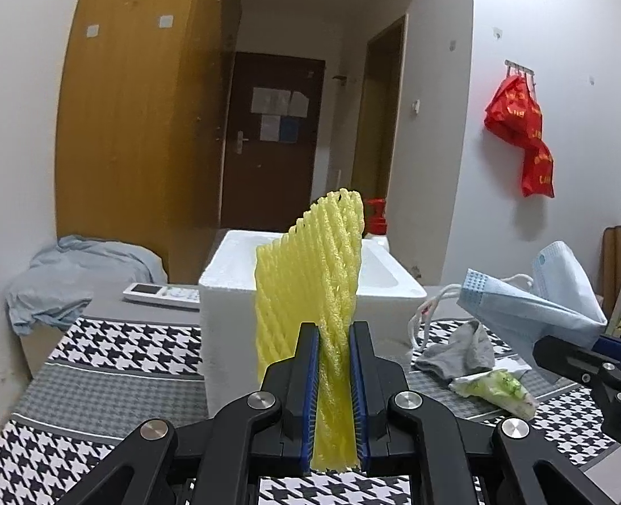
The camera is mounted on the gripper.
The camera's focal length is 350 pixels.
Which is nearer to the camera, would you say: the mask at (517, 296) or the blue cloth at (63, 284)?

mask

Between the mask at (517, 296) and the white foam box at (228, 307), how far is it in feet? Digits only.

0.6

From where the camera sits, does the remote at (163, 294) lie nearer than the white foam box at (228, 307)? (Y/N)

N

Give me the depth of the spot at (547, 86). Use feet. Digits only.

4.6

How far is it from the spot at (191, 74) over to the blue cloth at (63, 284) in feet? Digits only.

3.8

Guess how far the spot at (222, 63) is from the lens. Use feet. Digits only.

8.6

